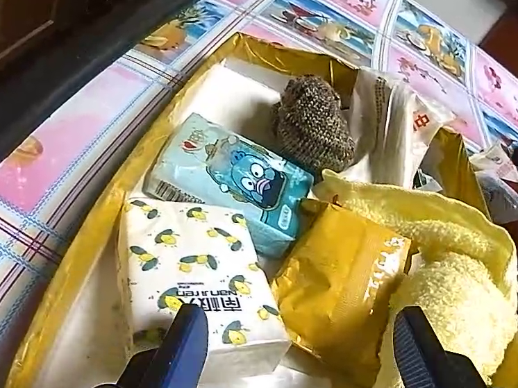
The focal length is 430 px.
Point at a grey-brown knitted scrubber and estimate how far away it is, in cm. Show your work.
Position in the image: (315, 121)
Edge pixels: (277, 137), (342, 116)
Size in pixels = √((342 − 277)² + (137 − 116)²) = 68 px
True size ≈ 3.9 cm
Distance from the camera = focal length × true size ÷ size in pixels = 430 × 3.9 ÷ 68 = 24.7 cm
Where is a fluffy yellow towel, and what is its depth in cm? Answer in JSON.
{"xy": [450, 309], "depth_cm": 15.8}
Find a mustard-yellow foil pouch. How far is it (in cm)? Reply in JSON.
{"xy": [346, 274], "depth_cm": 18.4}
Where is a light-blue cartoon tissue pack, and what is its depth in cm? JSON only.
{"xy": [235, 184], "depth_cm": 20.4}
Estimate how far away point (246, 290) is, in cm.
14.8
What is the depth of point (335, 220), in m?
0.20
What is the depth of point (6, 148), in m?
0.17
